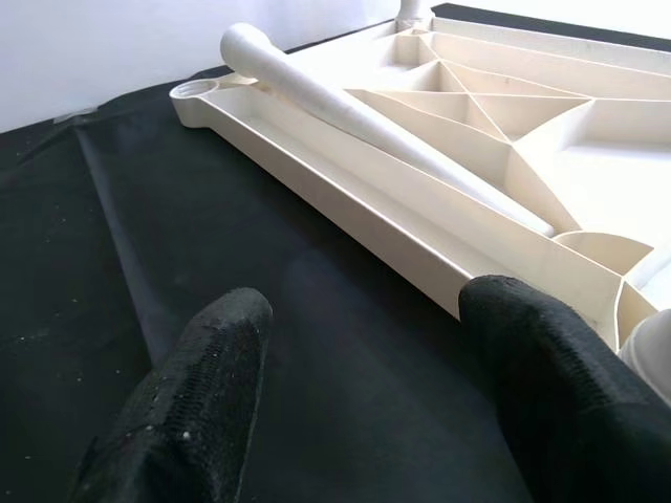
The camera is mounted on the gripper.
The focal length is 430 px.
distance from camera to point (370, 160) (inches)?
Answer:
12.0
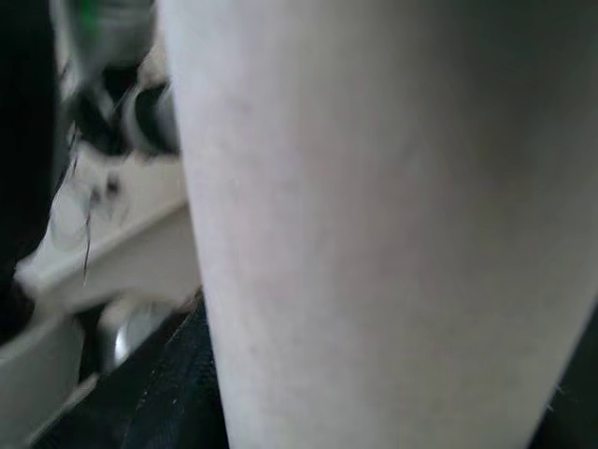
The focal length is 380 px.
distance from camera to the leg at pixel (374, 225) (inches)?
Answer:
1.7
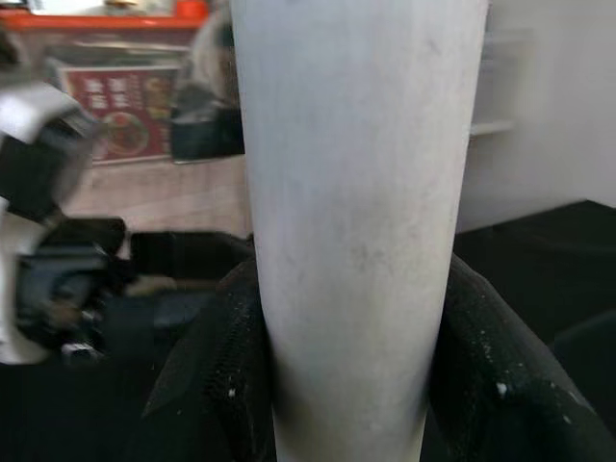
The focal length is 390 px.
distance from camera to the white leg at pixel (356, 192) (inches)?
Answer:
2.1
